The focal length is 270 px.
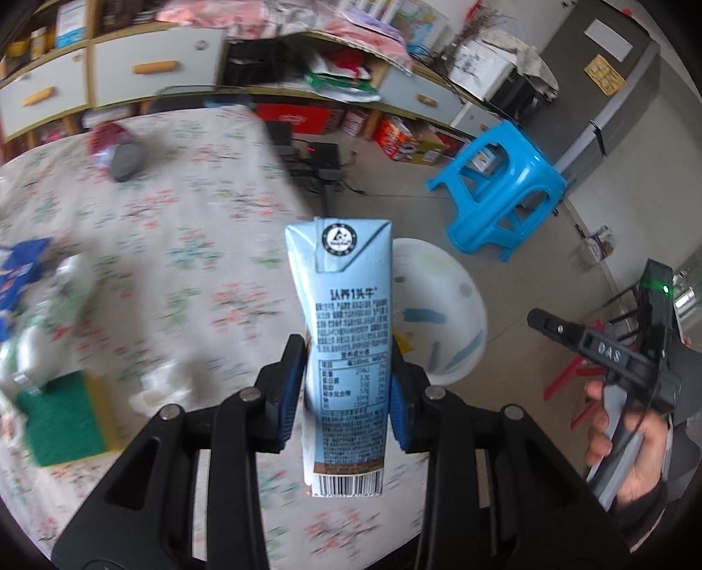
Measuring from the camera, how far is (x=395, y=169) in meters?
1.03

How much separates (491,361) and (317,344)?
2.675 feet

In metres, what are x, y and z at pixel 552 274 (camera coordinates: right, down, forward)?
(1.241, -0.009, 1.226)

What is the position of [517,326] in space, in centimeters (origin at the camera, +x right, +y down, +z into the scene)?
(66.8, 19.1, 84.8)

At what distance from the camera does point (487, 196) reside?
0.80 metres

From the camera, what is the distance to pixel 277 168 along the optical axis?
30.3 centimetres

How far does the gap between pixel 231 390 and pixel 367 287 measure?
14.1 cm

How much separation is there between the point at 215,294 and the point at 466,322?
31.5 centimetres

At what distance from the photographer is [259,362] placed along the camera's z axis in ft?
0.62

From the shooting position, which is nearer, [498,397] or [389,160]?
[498,397]

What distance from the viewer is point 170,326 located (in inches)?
6.90

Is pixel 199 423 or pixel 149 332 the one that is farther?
pixel 149 332

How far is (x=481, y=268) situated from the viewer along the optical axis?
91.8cm

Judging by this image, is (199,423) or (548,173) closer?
(199,423)

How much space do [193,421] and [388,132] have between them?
1.17m

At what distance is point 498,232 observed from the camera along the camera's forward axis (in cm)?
84.0

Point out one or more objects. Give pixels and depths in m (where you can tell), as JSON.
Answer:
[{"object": "flowered table", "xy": [198, 246], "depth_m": 0.217}, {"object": "tall light-blue milk carton", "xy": [346, 333], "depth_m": 0.092}, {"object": "red can", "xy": [115, 149]}, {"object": "white trash bucket", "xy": [452, 315], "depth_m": 0.375}, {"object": "green sponge", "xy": [61, 421]}, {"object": "blue plastic stool", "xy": [500, 188], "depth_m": 0.745}]

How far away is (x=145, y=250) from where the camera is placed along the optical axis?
194 millimetres
